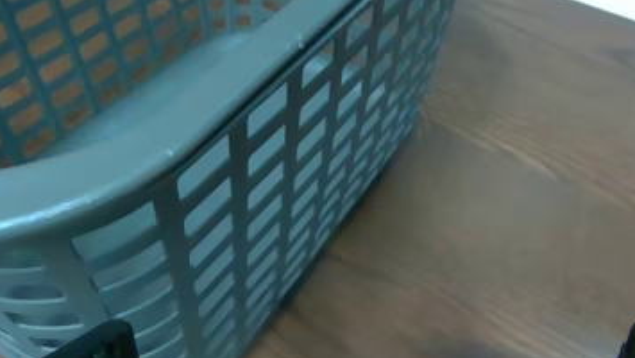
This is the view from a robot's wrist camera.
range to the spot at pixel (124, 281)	206 millimeters.
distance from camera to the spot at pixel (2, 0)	399 millimeters.
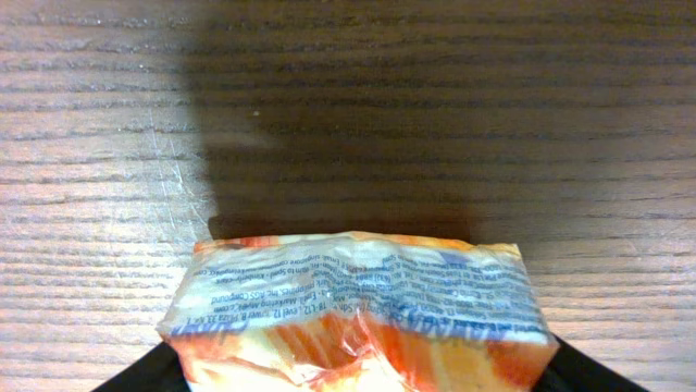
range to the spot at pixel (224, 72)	67 millimeters.
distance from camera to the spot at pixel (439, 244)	80 millimeters.
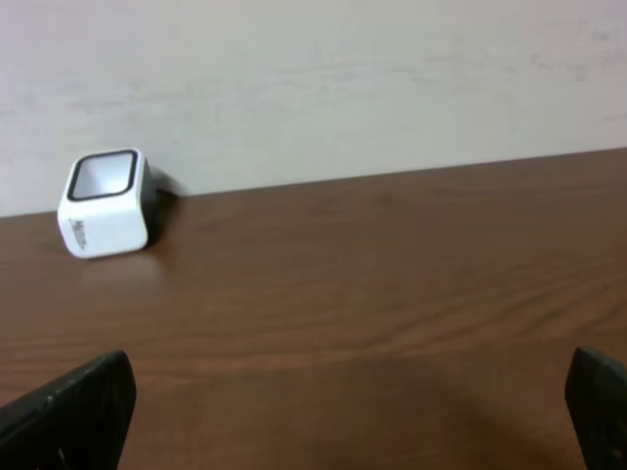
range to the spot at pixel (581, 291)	353 millimeters.
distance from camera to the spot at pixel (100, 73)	538 millimeters.
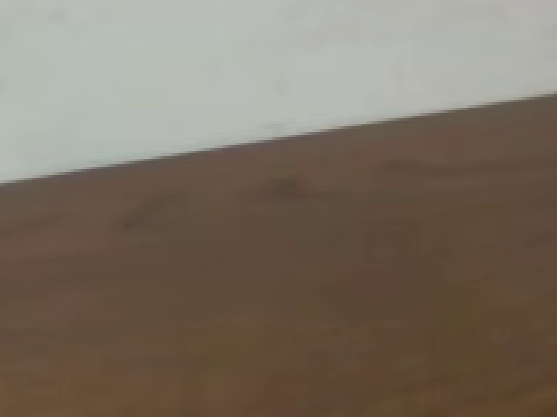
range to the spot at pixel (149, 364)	396 millimeters.
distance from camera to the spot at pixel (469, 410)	356 millimeters.
